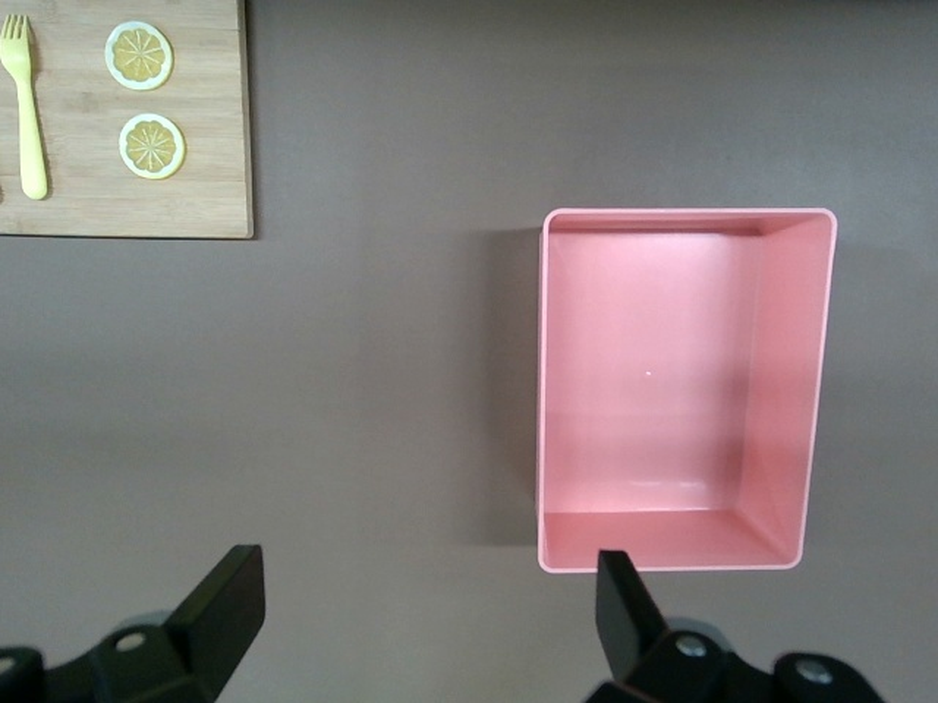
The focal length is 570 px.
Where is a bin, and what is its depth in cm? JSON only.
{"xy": [682, 387], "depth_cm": 58.5}
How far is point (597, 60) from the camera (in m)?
0.530
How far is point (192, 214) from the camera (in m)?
0.540
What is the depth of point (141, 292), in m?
0.564
